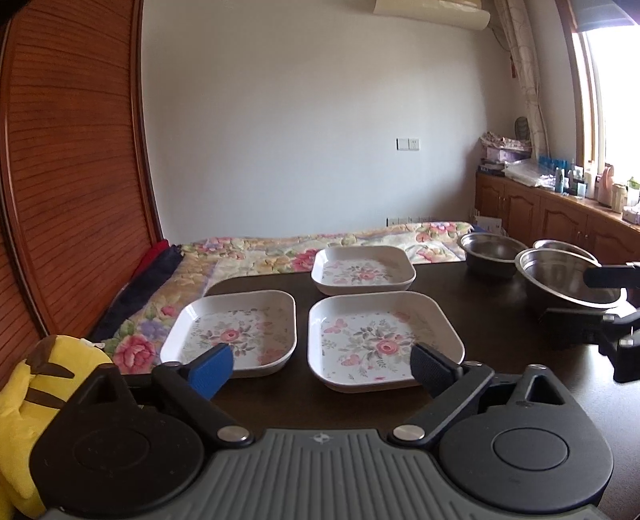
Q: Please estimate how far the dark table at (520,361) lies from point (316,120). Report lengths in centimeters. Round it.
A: 200 centimeters.
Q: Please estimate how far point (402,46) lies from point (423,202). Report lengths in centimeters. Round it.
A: 123 centimeters.
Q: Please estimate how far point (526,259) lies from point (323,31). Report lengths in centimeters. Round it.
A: 210 centimeters.
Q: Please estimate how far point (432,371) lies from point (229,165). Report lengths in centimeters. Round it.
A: 214 centimeters.
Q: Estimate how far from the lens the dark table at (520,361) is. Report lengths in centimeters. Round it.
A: 26 centimeters.
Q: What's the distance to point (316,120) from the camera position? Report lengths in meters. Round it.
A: 1.85 meters.
